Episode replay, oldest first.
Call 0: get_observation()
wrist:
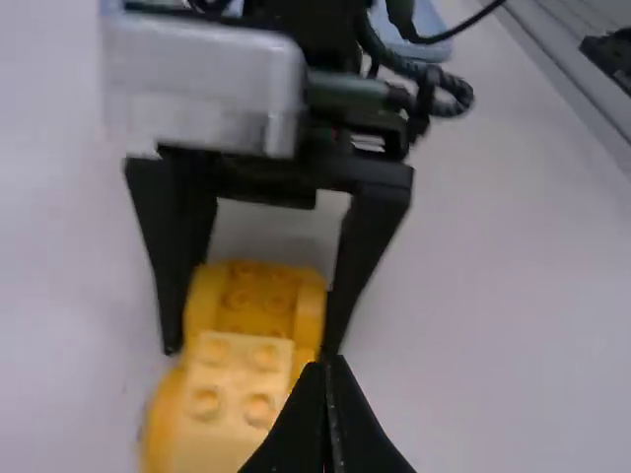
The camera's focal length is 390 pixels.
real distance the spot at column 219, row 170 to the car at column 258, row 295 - 0.065 m
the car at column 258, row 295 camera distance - 0.158 m
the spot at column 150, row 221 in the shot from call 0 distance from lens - 0.146 m
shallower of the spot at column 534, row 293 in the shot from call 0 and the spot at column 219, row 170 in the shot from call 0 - The spot at column 219, row 170 in the shot from call 0
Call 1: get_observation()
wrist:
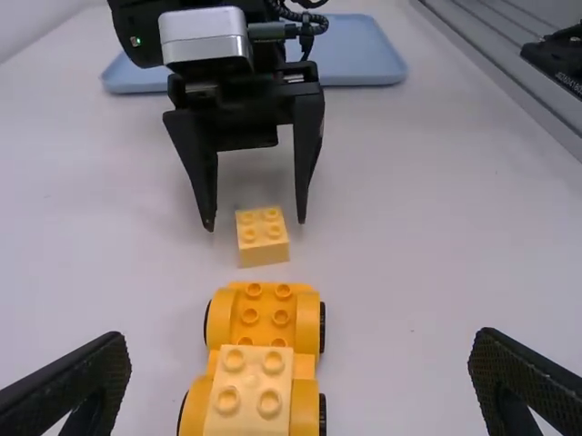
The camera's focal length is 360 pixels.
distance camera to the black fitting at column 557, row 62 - 0.354 m
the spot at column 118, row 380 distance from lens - 0.090 m
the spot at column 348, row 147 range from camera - 0.339 m
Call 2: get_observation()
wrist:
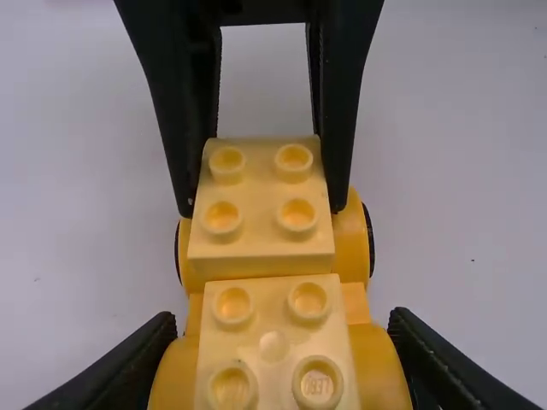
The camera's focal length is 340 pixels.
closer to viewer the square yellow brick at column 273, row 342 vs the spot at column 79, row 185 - The square yellow brick at column 273, row 342
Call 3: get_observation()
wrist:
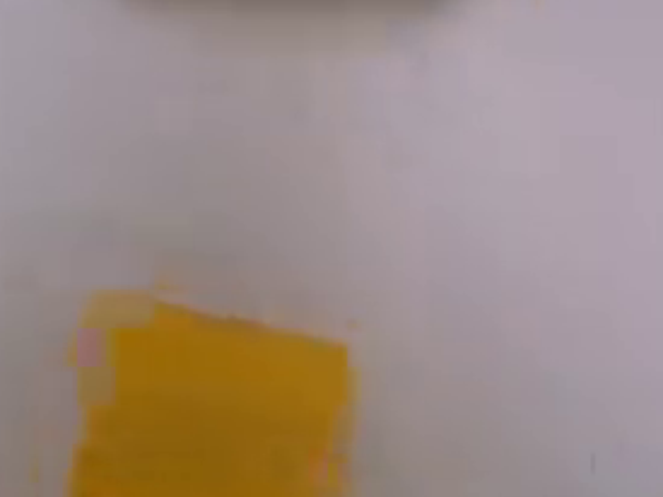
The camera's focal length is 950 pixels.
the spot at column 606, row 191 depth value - 0.128 m
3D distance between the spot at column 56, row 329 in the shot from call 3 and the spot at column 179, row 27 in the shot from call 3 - 0.042 m
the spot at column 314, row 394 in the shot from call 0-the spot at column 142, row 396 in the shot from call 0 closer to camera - The spot at column 314, row 394 in the shot from call 0
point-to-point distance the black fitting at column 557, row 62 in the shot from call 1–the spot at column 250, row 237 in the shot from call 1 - 0.361 m
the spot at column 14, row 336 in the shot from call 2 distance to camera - 0.112 m
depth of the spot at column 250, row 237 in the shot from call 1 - 0.227 m
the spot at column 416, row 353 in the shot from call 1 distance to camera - 0.192 m
